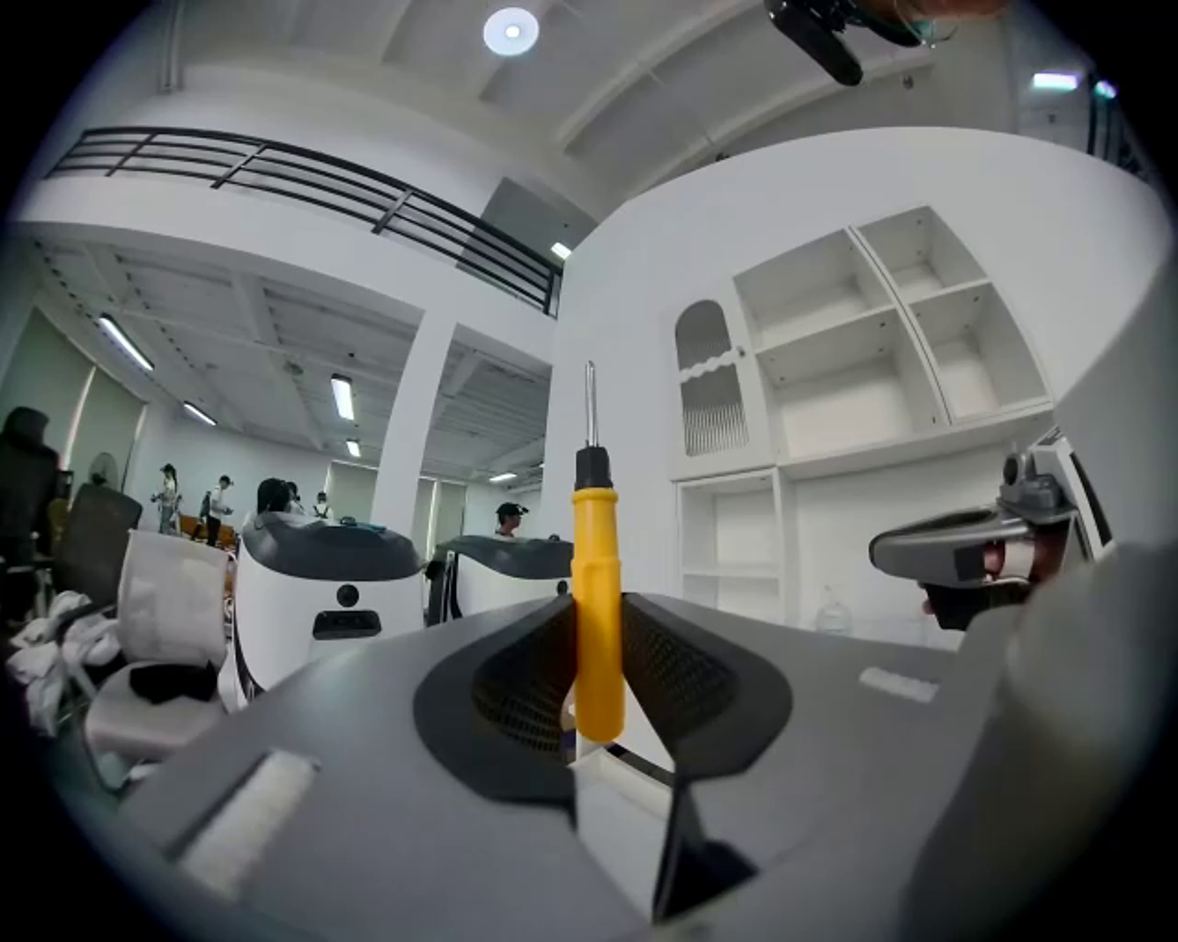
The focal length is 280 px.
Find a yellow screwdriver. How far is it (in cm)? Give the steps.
Pixel: (593, 554)
Edges: (572, 553), (616, 552)
Apparent span = √((616 − 572)² + (553 − 552)²) = 44 px
Real span ≈ 1.8 cm
Depth = focal length × real span / apparent span = 280 × 1.8 / 44 = 11.5 cm
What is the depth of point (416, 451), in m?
1.277
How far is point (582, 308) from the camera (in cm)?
182.4
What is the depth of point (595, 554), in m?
0.107
